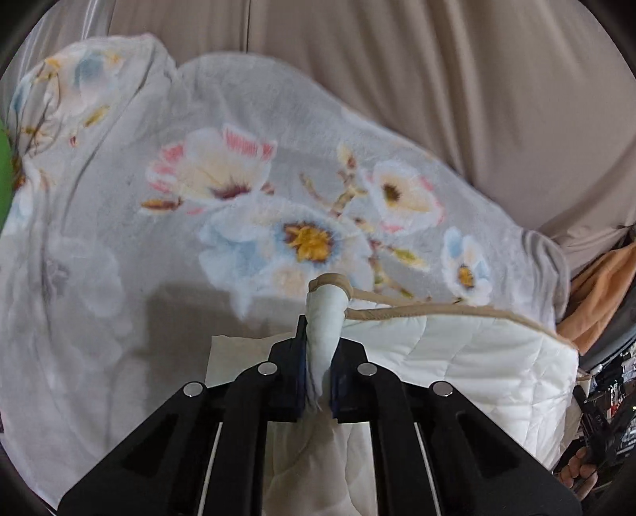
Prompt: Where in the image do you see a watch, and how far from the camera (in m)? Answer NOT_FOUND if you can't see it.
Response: NOT_FOUND

